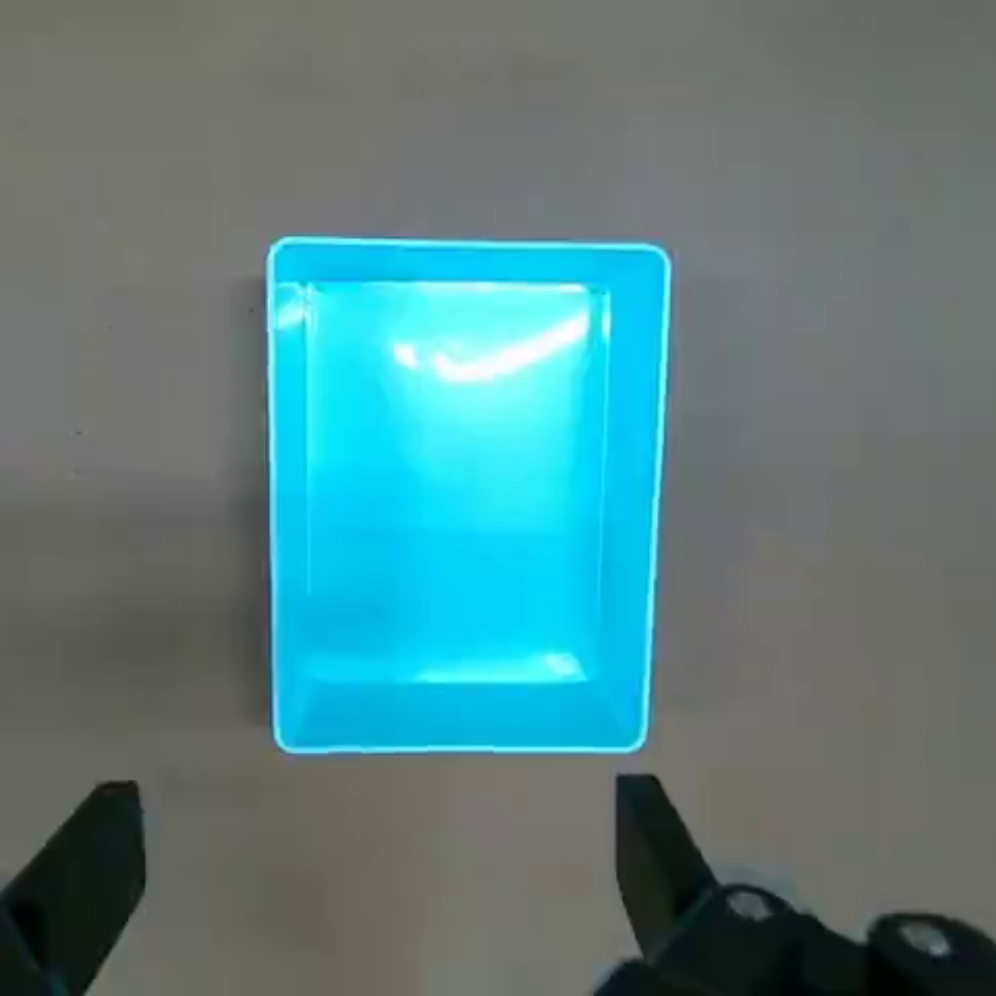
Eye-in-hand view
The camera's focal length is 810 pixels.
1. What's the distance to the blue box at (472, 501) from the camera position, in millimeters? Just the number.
591
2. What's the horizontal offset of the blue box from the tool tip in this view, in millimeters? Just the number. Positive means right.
38
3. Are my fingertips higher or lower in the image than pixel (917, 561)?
lower
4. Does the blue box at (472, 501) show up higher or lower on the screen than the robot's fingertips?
higher
